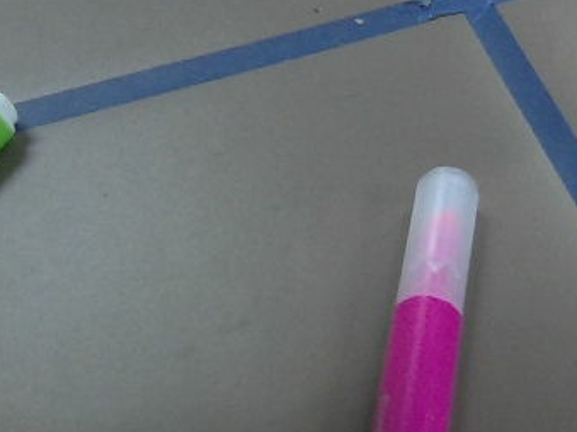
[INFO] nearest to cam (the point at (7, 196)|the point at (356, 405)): the point at (356, 405)
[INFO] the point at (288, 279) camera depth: 0.19 metres
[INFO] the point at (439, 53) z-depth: 0.23 metres
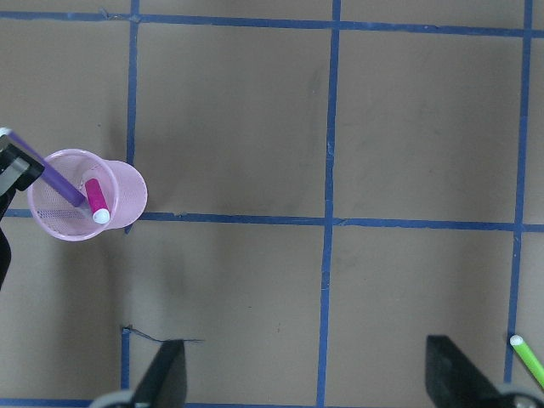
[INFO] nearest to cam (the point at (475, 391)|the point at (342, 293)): the point at (475, 391)
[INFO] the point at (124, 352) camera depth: 0.49 metres
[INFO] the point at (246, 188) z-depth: 0.49 metres
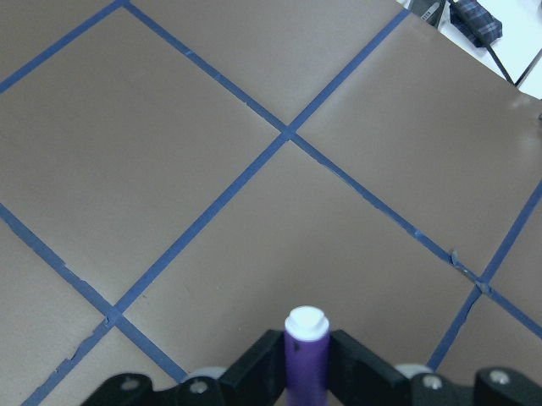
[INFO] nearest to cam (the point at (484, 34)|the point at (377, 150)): the point at (377, 150)
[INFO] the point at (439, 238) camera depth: 0.40 metres
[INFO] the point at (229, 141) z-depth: 0.40 metres
